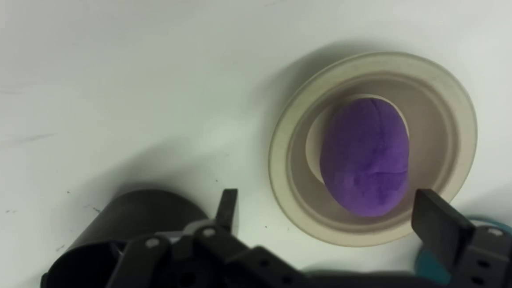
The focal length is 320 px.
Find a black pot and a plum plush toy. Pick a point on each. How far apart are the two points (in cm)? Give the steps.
Black pot: at (139, 217), depth ≈ 23.5 cm
Plum plush toy: at (365, 159), depth ≈ 21.7 cm
Offset in the image plane ≈ 16.4 cm
Depth offset = 23.5 - 21.7 = 1.8 cm
Straight-line distance = √(offset in the image plane² + depth offset²) = √(16.4² + 1.8²) = 16.5 cm
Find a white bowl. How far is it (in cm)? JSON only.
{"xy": [355, 238], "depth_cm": 28.0}
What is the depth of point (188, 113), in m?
0.261
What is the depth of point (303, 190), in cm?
27.1
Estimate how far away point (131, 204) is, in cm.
25.6
